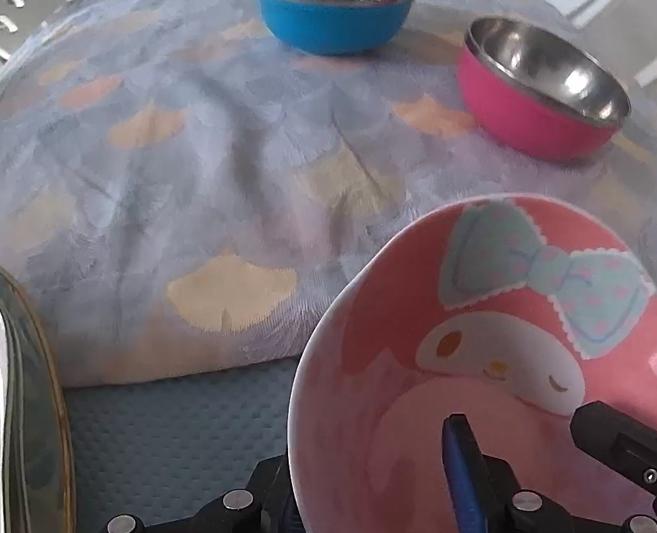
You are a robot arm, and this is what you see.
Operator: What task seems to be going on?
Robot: A gripper seems to be picking up or placing a bowl with a cartoon face.
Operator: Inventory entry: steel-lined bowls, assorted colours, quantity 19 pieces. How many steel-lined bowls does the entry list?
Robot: 19 pieces
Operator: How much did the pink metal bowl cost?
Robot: I can't tell its price from the photo.
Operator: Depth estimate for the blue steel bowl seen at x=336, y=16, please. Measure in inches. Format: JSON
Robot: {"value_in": 9.0}
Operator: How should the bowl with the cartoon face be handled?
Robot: Grip the rim gently, keep it level.
